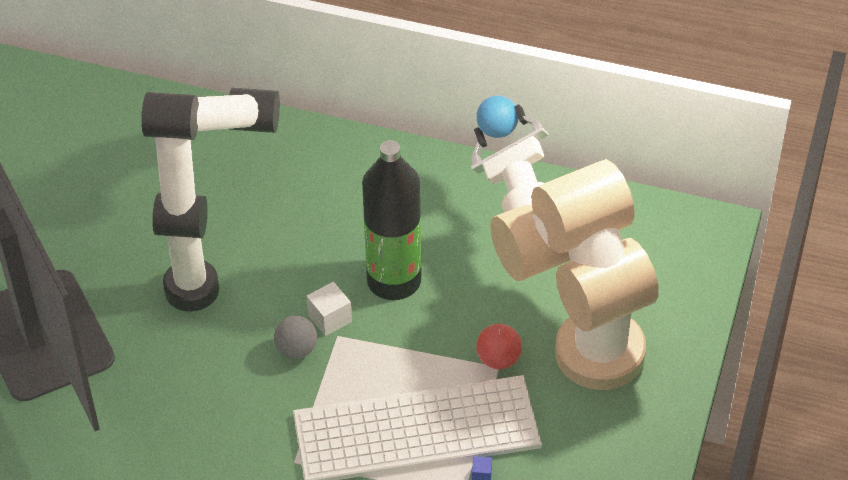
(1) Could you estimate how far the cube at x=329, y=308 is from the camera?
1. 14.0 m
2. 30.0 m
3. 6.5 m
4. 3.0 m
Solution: 4
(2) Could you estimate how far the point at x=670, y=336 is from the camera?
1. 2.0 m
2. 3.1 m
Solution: 2
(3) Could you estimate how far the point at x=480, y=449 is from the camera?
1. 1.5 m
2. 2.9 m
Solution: 2
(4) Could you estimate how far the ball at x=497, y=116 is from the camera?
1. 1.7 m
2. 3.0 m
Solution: 2
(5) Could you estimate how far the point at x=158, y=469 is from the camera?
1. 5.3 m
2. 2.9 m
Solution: 2
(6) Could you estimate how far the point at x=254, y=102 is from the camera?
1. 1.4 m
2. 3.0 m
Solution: 2
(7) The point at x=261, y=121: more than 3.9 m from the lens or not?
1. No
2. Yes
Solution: 1
